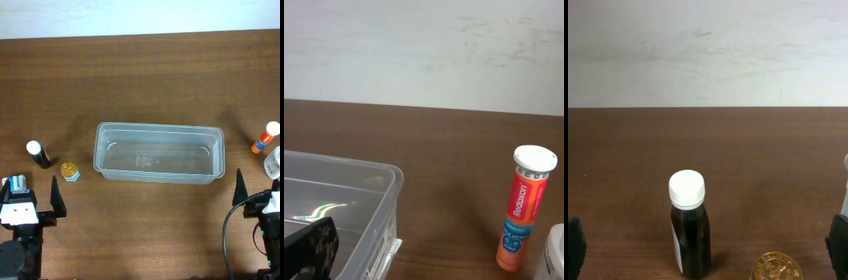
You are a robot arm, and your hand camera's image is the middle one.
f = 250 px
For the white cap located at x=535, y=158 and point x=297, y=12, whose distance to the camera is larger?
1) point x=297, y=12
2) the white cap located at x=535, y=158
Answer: 1
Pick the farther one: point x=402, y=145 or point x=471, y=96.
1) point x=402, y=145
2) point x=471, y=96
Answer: 2
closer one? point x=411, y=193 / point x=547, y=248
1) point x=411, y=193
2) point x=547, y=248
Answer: 2
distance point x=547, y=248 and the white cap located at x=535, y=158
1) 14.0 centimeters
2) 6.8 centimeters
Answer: 2
